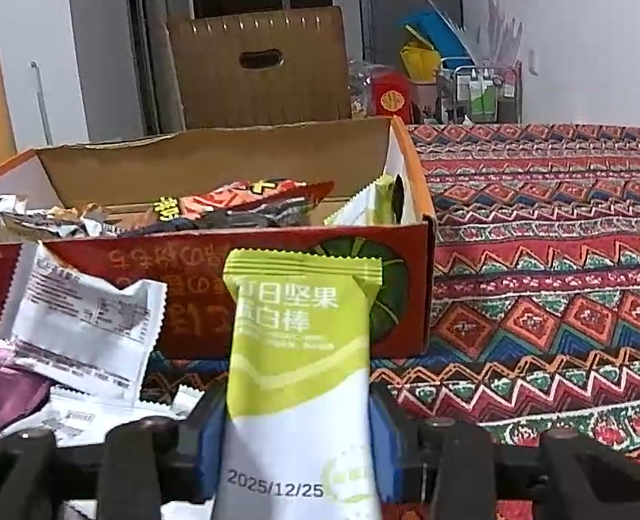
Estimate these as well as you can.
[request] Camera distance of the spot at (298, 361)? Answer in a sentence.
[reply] Looking through the camera, the spot at (298, 361) is about 0.150 m away.
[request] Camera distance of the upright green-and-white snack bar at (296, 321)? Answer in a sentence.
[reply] Looking through the camera, the upright green-and-white snack bar at (296, 321) is about 0.162 m away.
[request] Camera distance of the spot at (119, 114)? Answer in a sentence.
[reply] Looking through the camera, the spot at (119, 114) is about 3.155 m away.
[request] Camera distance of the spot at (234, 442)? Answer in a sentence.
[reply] Looking through the camera, the spot at (234, 442) is about 0.125 m away.
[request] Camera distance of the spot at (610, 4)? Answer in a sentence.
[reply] Looking through the camera, the spot at (610, 4) is about 1.144 m away.
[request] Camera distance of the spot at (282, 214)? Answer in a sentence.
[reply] Looking through the camera, the spot at (282, 214) is about 0.265 m away.
